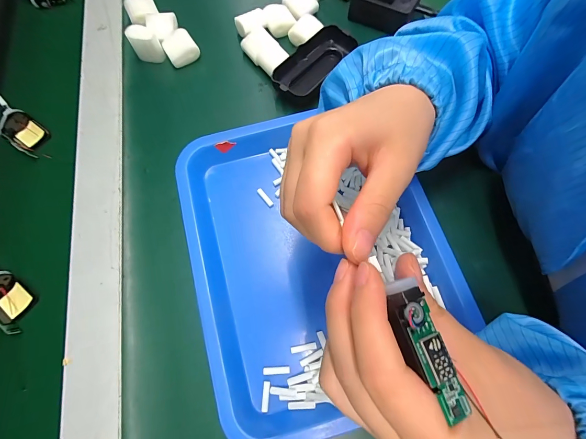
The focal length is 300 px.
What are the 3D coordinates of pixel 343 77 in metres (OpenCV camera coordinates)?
(0.036, -0.101, 0.211)

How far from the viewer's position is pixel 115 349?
0.265 metres

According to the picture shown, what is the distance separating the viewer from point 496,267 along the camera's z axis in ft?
0.937

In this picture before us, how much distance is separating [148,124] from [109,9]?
222 mm

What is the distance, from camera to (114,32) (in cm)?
40.2

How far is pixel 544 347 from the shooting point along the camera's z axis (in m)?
0.175

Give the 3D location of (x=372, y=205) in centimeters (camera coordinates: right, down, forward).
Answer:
(3.6, -0.6, 13.7)

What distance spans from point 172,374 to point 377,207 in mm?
245

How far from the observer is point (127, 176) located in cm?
32.1

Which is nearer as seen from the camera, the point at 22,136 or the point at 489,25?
the point at 489,25

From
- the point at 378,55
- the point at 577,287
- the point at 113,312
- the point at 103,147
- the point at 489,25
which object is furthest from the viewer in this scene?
the point at 103,147

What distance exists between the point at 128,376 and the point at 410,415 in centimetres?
25.0

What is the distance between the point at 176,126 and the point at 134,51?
0.116m

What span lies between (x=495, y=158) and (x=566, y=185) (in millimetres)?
110

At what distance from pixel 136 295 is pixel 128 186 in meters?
0.115

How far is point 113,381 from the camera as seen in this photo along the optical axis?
0.842 ft

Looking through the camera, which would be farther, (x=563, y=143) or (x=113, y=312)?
(x=113, y=312)

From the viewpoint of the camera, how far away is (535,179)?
0.738 feet

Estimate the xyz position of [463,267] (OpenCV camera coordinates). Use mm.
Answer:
(170, 48, 298)

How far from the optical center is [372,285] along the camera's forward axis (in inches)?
4.59

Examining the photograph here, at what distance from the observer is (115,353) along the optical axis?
26.3 centimetres

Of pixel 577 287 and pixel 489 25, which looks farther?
pixel 489 25

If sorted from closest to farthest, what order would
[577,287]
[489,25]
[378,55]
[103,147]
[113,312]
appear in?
1. [378,55]
2. [577,287]
3. [489,25]
4. [113,312]
5. [103,147]
